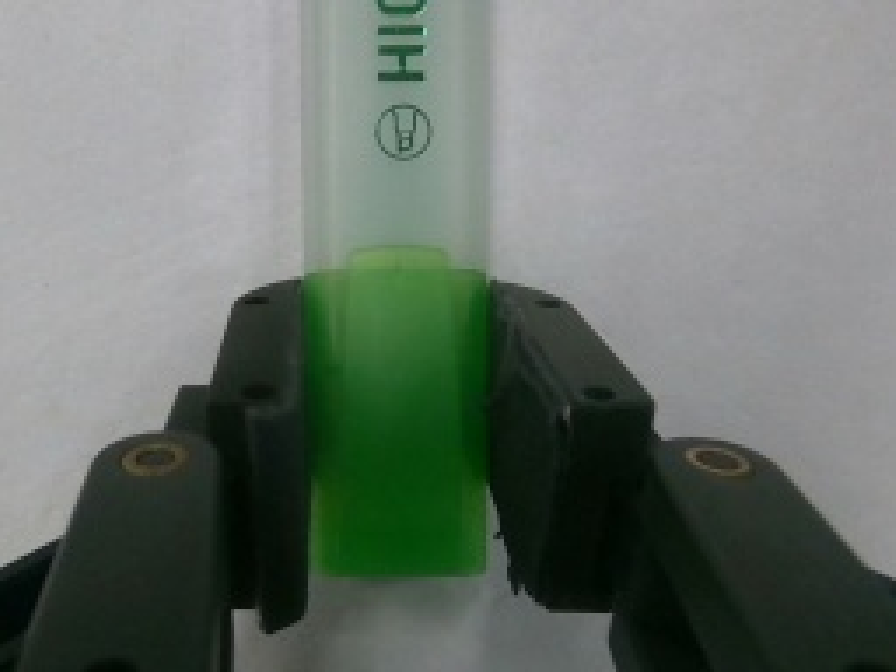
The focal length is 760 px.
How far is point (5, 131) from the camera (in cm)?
11.1
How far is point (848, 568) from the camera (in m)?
0.064
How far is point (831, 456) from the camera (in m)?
0.107
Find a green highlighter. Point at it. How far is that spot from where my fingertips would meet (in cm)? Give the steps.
Where the fingertips would meet: at (376, 387), depth ≈ 10.8 cm
Green highlighter: at (397, 50), depth ≈ 9.2 cm
Ahead = object depth − fingertip depth = 9.2 − 10.8 = -1.6 cm
Right of the fingertips ≈ 0.2 cm
Down from the fingertips ≈ -4.0 cm
Total distance = √(ahead² + right² + down²) = √((-1.6)² + 0.2² + (-4.0)²) = 4.3 cm
